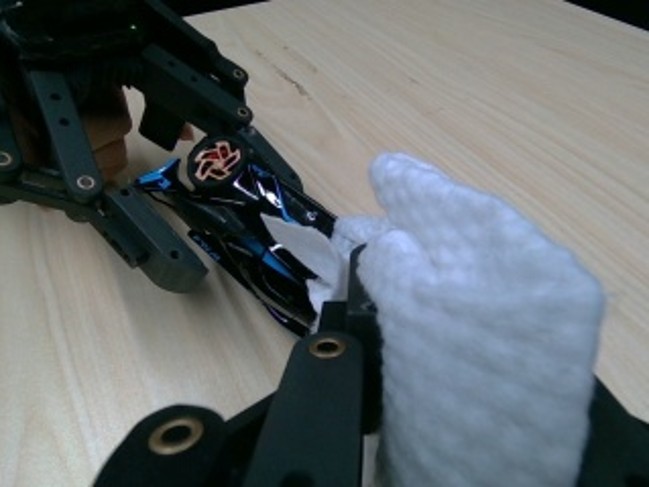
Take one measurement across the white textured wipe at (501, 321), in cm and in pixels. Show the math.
Real size ≈ 3.5 cm
Endpoints: (379, 321), (601, 321)
Size in pixels = 601 − 379 = 222 px
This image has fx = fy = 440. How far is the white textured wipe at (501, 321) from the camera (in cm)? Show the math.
Depth = focal length × real size ÷ size in pixels = 440 × 3.5 ÷ 222 = 6.9 cm
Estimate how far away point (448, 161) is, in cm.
26.7
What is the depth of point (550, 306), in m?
0.060
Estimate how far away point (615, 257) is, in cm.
21.4
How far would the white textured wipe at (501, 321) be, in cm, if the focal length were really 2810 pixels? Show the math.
Depth = focal length × real size ÷ size in pixels = 2810 × 3.5 ÷ 222 = 44.3 cm
